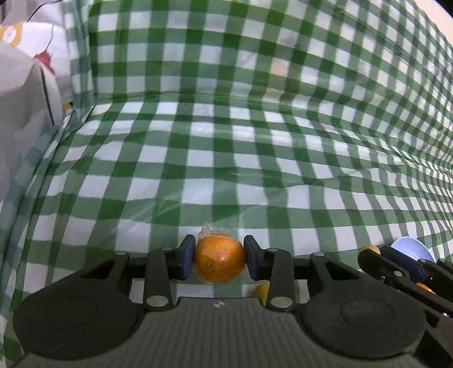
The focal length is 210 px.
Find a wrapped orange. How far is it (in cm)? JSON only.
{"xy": [219, 261], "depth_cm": 12.0}
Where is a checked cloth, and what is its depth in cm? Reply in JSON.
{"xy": [226, 169], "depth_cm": 25.8}
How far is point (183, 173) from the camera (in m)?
0.242
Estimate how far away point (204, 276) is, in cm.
12.3
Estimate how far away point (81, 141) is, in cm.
25.1
